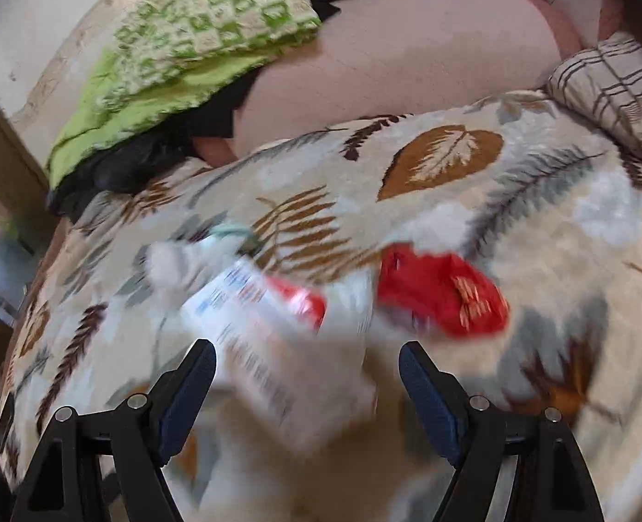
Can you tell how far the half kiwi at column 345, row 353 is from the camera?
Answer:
can't see any half kiwi
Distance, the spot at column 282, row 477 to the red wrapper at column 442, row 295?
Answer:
14.0 cm
